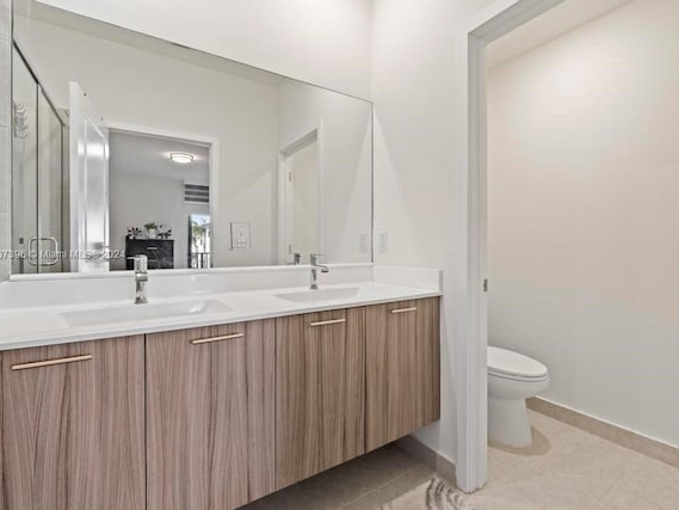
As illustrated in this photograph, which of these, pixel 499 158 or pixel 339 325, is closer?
pixel 339 325

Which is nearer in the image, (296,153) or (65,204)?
(65,204)

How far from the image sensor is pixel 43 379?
91 centimetres

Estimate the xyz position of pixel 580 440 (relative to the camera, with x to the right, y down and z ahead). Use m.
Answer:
(1.36, 1.04, 1.96)

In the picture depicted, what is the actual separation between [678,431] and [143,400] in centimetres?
238

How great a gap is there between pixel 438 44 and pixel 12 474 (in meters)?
2.15

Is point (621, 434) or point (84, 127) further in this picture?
point (621, 434)

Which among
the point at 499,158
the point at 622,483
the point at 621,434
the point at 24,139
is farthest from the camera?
the point at 499,158

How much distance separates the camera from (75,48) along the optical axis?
1.44 metres

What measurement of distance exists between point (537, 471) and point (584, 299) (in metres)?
1.03

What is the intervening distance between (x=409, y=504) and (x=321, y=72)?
7.10ft

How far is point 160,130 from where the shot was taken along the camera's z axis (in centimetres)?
164

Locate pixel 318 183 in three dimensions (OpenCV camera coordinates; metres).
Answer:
(-0.12, -0.42, 2.10)

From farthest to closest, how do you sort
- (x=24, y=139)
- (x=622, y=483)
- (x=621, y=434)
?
(x=621, y=434) → (x=622, y=483) → (x=24, y=139)

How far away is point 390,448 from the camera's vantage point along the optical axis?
1913 millimetres

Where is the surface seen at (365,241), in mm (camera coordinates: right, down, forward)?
(162, -80, 2165)

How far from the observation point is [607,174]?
199 cm

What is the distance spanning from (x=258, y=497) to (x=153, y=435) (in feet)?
1.42

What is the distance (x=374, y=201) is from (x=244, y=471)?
150 centimetres

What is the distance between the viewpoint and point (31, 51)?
53.8 inches

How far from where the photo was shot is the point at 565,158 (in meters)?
2.21

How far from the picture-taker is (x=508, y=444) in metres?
1.90

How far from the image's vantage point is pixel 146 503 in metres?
1.04
